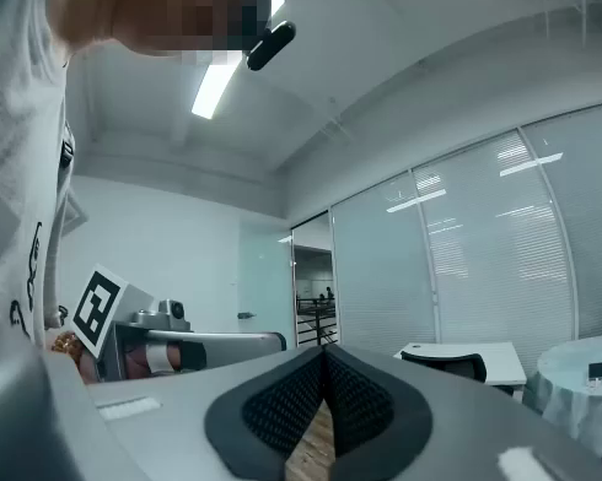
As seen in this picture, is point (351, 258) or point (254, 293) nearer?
point (351, 258)

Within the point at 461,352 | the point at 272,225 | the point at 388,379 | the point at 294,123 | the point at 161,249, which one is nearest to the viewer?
the point at 388,379

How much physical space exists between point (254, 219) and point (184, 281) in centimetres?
138.4

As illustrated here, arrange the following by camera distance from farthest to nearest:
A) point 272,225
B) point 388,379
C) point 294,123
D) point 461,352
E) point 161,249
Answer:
point 272,225 > point 294,123 > point 161,249 > point 461,352 > point 388,379

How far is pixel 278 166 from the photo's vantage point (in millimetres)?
3350

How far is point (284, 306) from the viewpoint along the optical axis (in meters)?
2.883

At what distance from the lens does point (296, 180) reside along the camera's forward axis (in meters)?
3.305

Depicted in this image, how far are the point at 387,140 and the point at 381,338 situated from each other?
7.672 feet

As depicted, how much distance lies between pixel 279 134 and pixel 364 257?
7.302 ft

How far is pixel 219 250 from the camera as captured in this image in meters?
2.558

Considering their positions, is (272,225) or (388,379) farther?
(272,225)

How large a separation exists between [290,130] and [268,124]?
0.339 m

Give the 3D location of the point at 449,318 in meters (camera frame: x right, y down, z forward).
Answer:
(1.301, 0.681, 1.243)

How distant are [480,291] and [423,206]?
0.969 m

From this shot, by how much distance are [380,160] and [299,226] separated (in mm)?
1673

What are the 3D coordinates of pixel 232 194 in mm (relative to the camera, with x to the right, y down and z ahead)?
(-1072, -725, 2886)

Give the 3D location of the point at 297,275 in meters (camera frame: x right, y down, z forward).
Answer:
(-0.060, 0.602, 3.178)

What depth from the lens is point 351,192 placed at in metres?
2.325

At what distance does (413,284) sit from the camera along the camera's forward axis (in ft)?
5.116

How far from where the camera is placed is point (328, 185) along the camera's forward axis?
8.765ft

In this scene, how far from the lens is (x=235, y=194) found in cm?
291.1

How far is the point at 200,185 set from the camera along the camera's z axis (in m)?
2.623

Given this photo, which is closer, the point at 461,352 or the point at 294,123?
the point at 461,352
